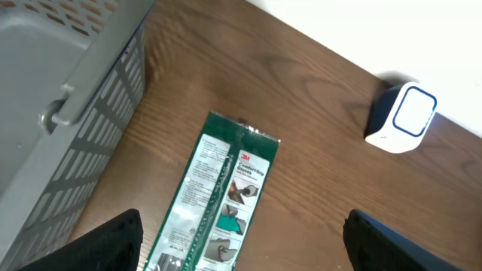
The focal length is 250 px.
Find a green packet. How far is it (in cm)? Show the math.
Position in the image: (208, 219)
Edges: (177, 190), (251, 221)
Apparent span = √((251 − 177)² + (221 − 190)²) = 80 px
Actual span ≈ 13.6 cm
Distance from the camera = focal length × actual span / apparent span = 250 × 13.6 / 80 = 42.5 cm
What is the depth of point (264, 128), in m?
0.463
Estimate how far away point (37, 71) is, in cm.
35.7
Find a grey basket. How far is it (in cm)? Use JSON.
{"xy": [72, 40], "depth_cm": 37.1}
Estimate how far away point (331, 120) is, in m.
0.502
